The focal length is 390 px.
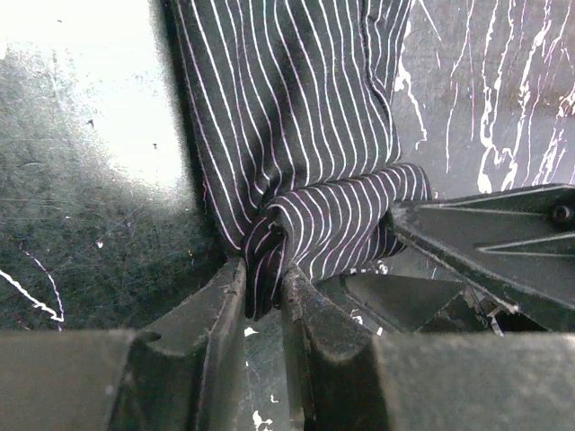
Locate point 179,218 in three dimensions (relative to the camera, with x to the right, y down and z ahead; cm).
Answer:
(-3.8, 0.1, 13.3)

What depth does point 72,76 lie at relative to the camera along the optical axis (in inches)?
3.92

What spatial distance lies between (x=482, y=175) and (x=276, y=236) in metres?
0.208

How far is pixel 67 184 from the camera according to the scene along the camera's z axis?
4.20 inches

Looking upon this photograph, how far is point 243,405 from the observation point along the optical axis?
0.189m

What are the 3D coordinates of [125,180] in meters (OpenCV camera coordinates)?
(-0.050, -0.011, 0.117)

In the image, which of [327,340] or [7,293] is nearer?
[327,340]

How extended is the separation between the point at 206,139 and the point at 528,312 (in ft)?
0.409

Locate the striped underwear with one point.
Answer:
(290,108)

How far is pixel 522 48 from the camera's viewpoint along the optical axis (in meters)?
0.262

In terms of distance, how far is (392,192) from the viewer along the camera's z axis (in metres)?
0.164

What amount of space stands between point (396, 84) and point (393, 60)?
0.015 meters

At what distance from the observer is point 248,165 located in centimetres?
14.0

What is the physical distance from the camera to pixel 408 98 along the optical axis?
19.8 centimetres

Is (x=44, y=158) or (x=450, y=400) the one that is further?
(x=44, y=158)

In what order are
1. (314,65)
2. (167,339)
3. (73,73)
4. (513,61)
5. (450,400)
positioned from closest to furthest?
(450,400), (167,339), (73,73), (314,65), (513,61)

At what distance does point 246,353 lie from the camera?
0.178 m

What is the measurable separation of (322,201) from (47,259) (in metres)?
0.091
